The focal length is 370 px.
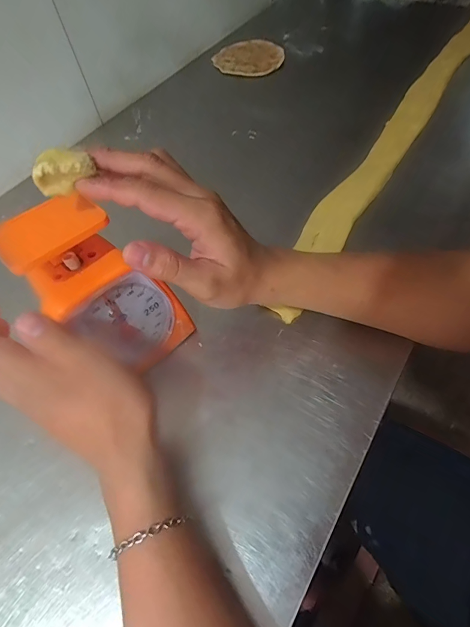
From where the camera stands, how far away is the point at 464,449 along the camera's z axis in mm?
1041

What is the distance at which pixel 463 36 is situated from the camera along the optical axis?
0.71 meters

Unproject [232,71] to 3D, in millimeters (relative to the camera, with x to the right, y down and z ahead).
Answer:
(-5, -460, 694)

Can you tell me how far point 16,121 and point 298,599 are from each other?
27.26 inches

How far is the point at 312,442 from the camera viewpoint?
320 mm

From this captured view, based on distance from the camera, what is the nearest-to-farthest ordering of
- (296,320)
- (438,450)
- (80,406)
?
(80,406) < (296,320) < (438,450)

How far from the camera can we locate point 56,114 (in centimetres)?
58.6

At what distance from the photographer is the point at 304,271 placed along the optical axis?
32.0 centimetres

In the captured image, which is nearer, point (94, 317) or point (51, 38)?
point (94, 317)

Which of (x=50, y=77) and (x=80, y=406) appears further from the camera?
(x=50, y=77)

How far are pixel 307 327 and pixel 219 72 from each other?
1.924 feet

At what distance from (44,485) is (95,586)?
92mm

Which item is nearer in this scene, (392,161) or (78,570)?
(78,570)

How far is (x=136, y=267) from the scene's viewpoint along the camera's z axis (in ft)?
0.82

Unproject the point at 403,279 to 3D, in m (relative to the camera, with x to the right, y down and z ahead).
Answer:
(0.151, -0.031, 0.328)

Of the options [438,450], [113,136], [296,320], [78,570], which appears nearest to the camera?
[78,570]

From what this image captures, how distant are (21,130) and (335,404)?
60.6cm

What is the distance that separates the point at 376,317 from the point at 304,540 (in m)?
0.20

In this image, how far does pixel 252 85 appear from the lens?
26.95 inches

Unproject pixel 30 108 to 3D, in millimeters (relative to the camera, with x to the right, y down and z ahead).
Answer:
(-314, -315, 562)

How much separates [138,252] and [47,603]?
0.27 m

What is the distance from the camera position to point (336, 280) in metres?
0.33

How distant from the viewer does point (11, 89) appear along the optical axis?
53.8 cm
